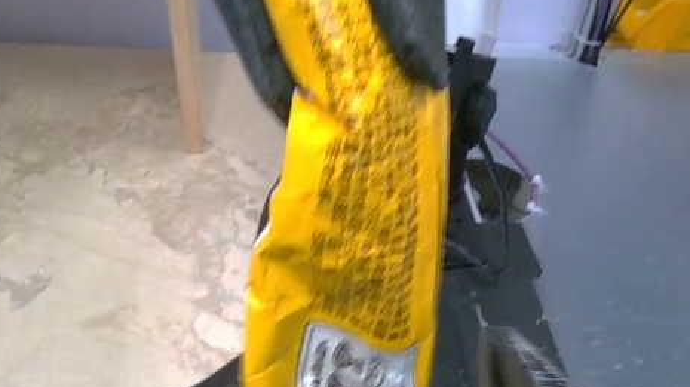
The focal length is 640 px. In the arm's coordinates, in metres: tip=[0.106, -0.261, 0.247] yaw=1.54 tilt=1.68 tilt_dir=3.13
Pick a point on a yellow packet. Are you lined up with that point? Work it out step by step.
Yellow packet: pixel (349, 245)
Where the gripper would land, going straight down: (393, 343)
Error right in the image ≈ -0.009 m
Error up in the image ≈ -0.025 m, ignoring height (the point only appears above the landing spot because of the viewpoint)
Image right, in the arm's axes = (cos(yaw), sin(yaw)) = (cos(1.54), sin(1.54)) = (0.031, 1.000)
Image up, in the arm's axes = (-sin(yaw), cos(yaw)) = (-1.000, 0.031)
Move = error right × image right + error up × image up = -0.009 × (0.031, 1.000) + (-0.025) × (-1.000, 0.031) = (0.025, -0.010) m
Goal = tip + move = (0.106, -0.261) + (0.025, -0.010) = (0.131, -0.271) m
Length of the move = √(0.025² + (-0.010)²) = 0.027 m
Lined up (within 0.02 m)? 0.027 ≥ 0.02, so no
